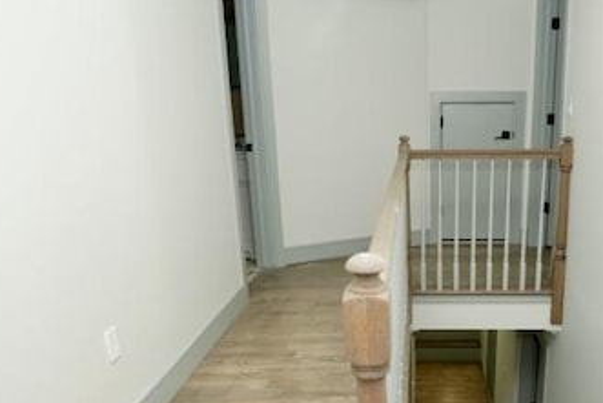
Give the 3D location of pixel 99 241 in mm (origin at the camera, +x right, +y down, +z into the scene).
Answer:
(-717, 159, 2298)

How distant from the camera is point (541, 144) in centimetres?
454

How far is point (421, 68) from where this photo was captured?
477cm

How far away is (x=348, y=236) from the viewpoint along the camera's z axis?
4.82 metres

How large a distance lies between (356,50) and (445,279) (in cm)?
190

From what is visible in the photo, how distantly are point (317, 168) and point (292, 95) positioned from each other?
57cm

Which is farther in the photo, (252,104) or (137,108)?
(252,104)

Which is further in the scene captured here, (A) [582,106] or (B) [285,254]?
(B) [285,254]

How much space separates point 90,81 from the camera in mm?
2335

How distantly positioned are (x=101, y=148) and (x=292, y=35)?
2450 mm

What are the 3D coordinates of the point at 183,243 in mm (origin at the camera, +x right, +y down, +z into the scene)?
(-561, 218, 3016)

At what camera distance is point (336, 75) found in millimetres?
4600

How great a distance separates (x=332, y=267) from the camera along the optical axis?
4613mm

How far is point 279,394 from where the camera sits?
2710mm

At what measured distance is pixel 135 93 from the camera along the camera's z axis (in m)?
2.66

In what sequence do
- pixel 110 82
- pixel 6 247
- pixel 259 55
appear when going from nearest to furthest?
pixel 6 247
pixel 110 82
pixel 259 55

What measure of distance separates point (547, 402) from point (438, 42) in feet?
9.85

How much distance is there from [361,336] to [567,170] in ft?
9.05

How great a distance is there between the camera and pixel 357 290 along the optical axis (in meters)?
1.07

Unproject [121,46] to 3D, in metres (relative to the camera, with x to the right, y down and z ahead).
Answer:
(-0.69, -0.60, 2.57)

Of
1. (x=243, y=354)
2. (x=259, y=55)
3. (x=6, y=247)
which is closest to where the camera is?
(x=6, y=247)

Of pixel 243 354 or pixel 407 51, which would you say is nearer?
pixel 243 354

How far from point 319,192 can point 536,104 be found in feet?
6.30
